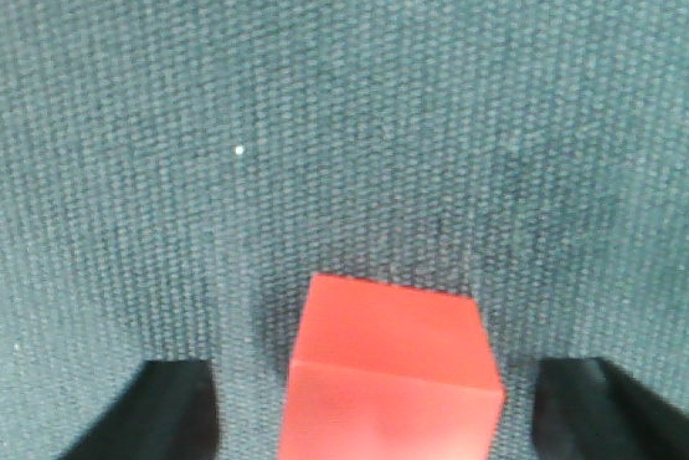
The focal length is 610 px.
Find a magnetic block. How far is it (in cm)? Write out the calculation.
Location: (386, 423)
Opposite edges: (286, 399), (496, 430)
Span in pixels = sqrt((496 - 286)^2 + (430 - 399)^2) = 212 px
Physical span ≈ 3.4 cm
Distance = focal length * physical span / span in pixels = 610 * 3.4 / 212 = 9.8 cm
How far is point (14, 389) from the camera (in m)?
0.14
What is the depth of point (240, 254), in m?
0.13
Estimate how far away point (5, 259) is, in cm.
13.2
